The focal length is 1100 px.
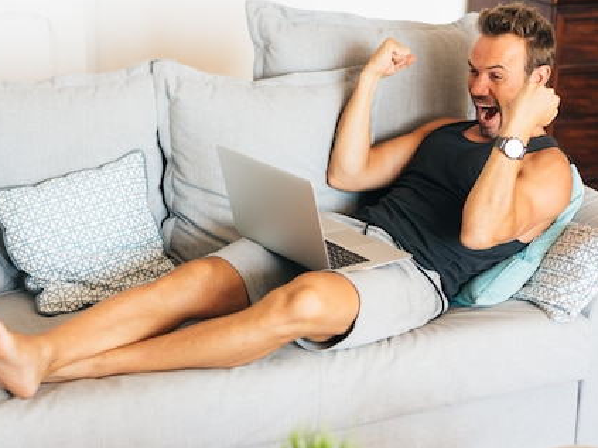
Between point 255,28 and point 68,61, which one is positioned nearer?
point 255,28

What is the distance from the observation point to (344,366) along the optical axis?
224 centimetres

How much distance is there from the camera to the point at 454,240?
2500 millimetres

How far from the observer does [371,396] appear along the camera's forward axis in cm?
225

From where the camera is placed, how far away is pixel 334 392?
2.22 metres

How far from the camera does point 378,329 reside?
230cm

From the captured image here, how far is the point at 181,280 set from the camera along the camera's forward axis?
2.34m

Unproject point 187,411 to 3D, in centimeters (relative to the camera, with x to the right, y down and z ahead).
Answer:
(-21, 36, 210)

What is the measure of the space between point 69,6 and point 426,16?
1367 millimetres

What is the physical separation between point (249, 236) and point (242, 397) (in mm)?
484

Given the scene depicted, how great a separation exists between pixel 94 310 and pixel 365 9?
2.18 meters

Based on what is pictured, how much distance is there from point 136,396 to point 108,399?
0.05 m

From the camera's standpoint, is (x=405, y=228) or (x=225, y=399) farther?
(x=405, y=228)

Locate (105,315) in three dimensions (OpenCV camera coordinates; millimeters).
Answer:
(-398, 189, 2236)

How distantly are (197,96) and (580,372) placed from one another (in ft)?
3.56

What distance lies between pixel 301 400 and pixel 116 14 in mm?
1955

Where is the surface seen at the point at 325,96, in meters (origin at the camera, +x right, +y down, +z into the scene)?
(0.07, -0.31, 2.71)

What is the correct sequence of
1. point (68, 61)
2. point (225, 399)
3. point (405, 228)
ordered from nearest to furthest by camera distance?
point (225, 399) < point (405, 228) < point (68, 61)

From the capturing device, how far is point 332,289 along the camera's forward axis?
2241mm

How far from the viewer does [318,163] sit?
2.70 meters

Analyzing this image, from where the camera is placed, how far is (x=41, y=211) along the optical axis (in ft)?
7.96

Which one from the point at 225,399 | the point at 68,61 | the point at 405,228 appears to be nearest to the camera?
the point at 225,399

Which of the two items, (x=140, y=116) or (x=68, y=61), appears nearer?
(x=140, y=116)
